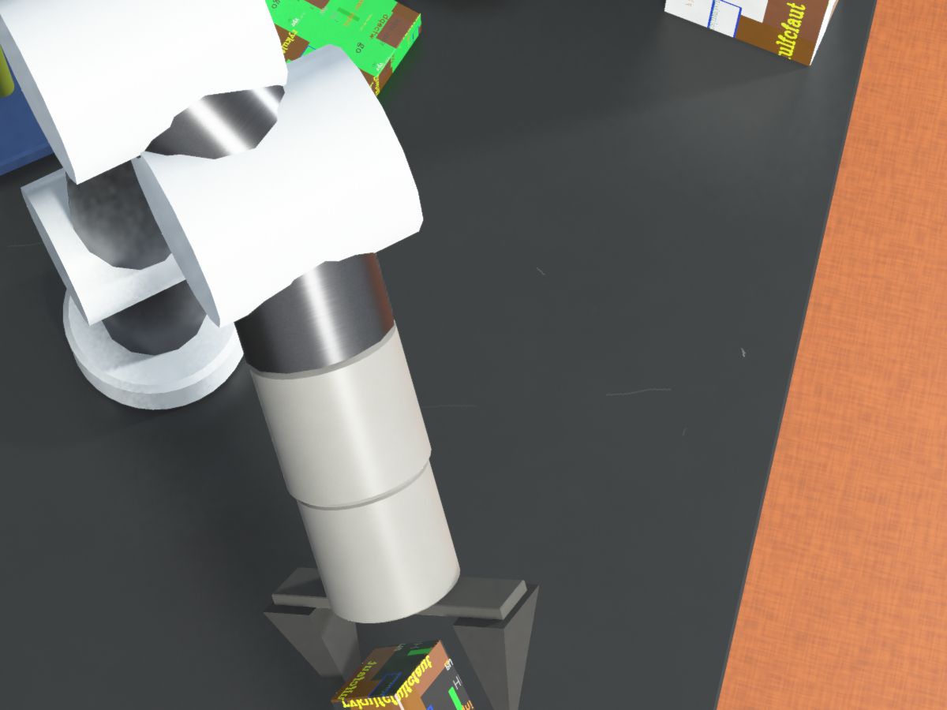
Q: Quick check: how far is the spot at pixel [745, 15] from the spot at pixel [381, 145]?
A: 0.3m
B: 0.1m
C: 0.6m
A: C
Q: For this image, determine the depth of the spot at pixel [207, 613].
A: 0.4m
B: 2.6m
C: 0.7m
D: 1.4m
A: D
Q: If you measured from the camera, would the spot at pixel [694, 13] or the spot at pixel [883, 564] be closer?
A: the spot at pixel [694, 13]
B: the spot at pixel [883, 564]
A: A
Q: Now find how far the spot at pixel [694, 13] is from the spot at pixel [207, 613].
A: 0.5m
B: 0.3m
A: A
